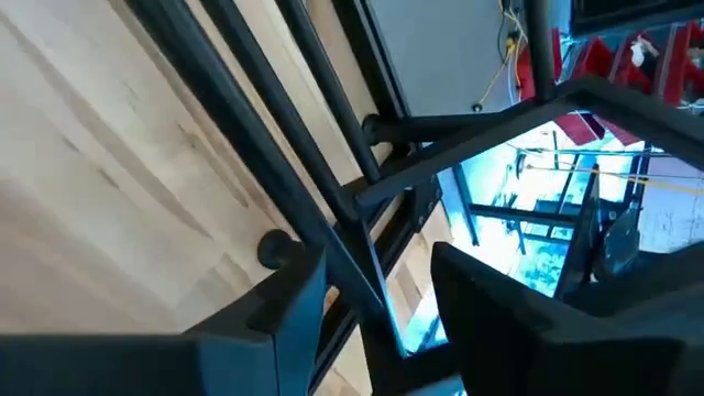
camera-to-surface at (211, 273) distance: 17.9 cm.
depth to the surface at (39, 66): 12.2 cm.
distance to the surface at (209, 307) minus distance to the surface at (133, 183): 3.2 cm.
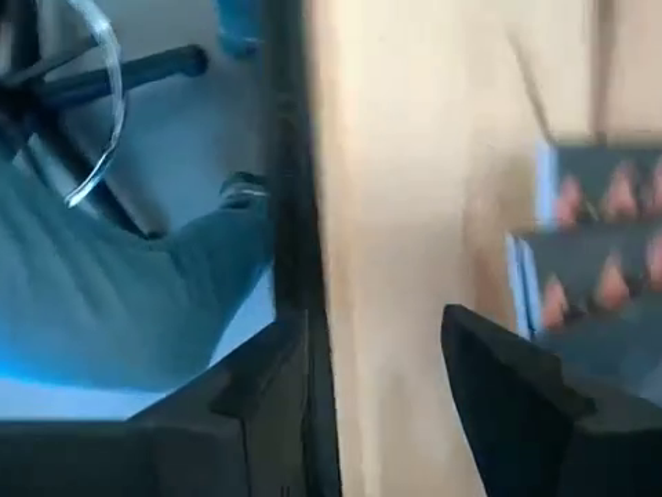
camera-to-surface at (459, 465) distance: 18.3 cm.
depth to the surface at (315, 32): 15.1 cm.
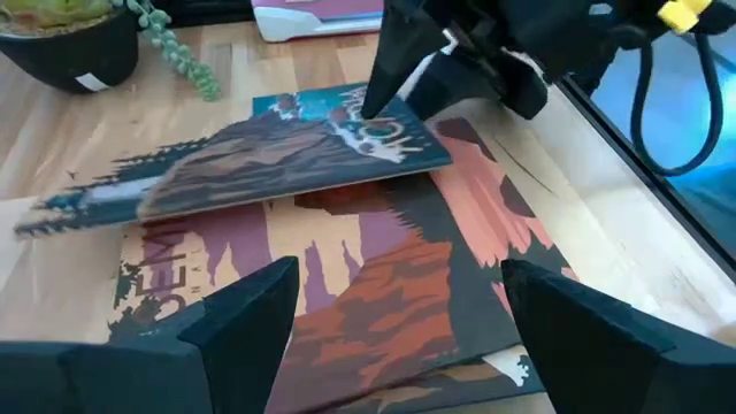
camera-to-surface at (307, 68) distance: 36.4 cm.
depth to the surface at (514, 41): 23.7 cm.
